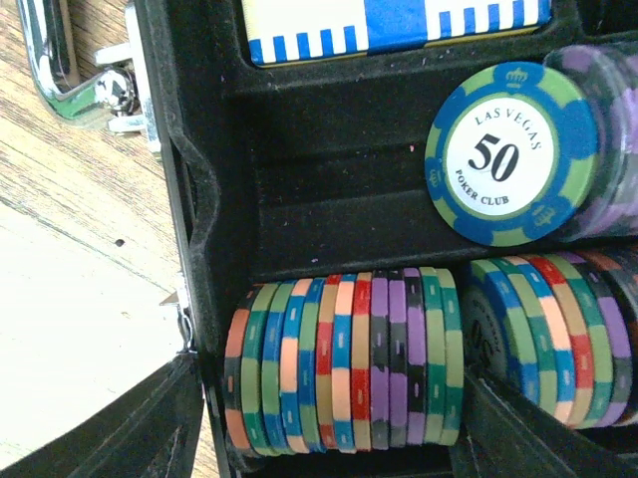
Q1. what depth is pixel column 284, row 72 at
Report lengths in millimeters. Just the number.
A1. 85

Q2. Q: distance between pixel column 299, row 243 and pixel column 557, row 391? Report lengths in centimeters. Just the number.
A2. 6.6

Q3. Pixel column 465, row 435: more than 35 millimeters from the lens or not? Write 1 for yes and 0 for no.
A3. 1

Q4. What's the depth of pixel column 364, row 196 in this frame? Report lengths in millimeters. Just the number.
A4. 107

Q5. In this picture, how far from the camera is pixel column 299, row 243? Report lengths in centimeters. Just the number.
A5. 10.3

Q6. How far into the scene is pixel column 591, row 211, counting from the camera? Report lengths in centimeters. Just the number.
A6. 7.6

